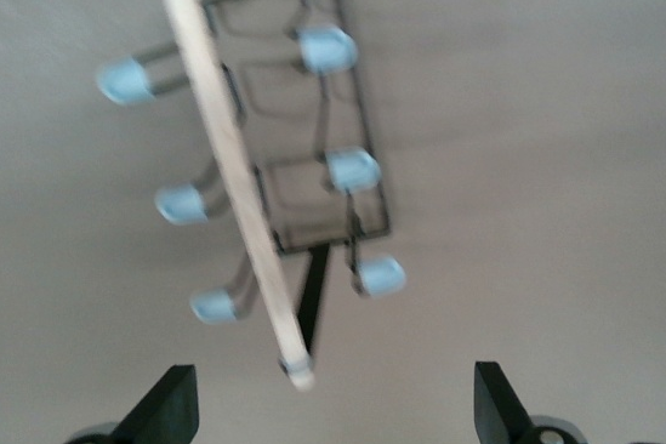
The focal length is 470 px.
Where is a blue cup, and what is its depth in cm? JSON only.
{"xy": [330, 50], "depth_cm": 24.4}
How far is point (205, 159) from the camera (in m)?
0.419
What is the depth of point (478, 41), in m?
0.384
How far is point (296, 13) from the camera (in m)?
0.376
